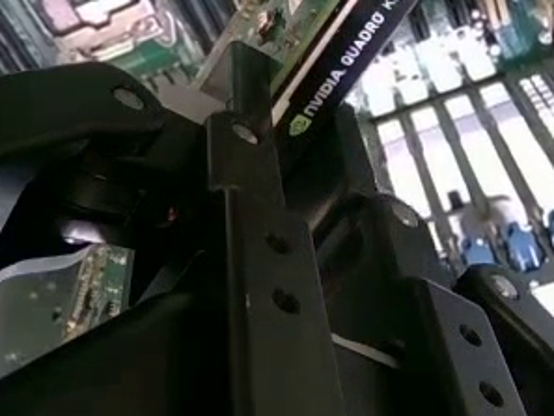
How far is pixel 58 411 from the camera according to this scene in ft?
0.22

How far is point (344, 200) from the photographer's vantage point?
0.433ft

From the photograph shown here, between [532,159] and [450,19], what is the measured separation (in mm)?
89

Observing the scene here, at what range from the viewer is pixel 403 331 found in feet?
0.31

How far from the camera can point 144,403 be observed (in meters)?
0.07

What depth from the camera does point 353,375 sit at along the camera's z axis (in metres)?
0.09

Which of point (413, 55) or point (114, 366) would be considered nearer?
point (114, 366)

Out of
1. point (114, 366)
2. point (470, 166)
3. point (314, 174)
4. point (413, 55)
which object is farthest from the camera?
point (413, 55)

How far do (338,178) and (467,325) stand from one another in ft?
0.16

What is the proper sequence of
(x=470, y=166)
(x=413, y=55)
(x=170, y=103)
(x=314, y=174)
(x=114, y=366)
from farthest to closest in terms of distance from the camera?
1. (x=413, y=55)
2. (x=470, y=166)
3. (x=314, y=174)
4. (x=170, y=103)
5. (x=114, y=366)

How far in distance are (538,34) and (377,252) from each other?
0.33m

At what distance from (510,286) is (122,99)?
6.4cm

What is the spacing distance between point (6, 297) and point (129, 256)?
0.989ft

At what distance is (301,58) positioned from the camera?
13.3 cm

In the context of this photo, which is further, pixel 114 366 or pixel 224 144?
pixel 224 144

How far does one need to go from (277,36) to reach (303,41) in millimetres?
13

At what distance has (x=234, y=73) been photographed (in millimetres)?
137

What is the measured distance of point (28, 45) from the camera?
0.39 metres

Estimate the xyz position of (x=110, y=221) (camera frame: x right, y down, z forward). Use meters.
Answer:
(-0.025, 0.002, 0.111)

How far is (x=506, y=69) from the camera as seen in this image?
414mm

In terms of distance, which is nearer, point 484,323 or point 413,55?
point 484,323

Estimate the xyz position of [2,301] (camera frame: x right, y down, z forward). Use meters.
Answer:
(-0.142, 0.048, 0.383)

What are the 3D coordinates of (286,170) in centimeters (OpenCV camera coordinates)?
(0.2, -0.7, 14.2)
